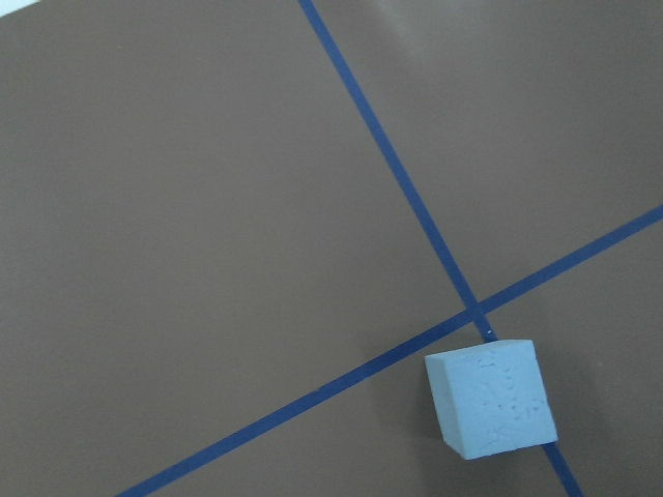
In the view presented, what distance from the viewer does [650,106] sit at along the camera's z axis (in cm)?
35.9

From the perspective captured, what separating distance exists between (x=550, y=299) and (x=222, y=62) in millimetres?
298

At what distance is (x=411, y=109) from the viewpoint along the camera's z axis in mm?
360

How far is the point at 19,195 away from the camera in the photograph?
1.145 ft

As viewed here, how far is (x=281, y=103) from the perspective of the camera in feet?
1.18

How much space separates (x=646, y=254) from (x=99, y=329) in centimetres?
39.1

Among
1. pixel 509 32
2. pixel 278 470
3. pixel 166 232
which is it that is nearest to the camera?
pixel 278 470

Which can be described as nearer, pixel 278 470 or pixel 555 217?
pixel 278 470

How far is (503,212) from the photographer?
348mm

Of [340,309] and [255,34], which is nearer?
[340,309]

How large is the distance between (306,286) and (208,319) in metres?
0.07

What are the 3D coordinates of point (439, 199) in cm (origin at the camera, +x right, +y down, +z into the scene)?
(7.9, -3.7, 34.9)

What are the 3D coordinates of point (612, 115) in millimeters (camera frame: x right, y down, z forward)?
(210, -101, 358)

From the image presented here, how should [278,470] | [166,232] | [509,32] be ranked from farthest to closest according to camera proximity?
[509,32]
[166,232]
[278,470]

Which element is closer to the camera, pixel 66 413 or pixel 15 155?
pixel 66 413

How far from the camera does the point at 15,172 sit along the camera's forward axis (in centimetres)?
35.2

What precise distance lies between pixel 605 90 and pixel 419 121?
0.471 ft

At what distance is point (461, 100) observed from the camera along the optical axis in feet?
1.18

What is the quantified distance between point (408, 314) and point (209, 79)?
22.9 centimetres

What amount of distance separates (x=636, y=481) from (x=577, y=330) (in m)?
0.11

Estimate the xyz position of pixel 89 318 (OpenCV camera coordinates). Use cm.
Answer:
(-16.9, 4.7, 33.6)

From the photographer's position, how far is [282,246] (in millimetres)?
344

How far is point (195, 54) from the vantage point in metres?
0.37
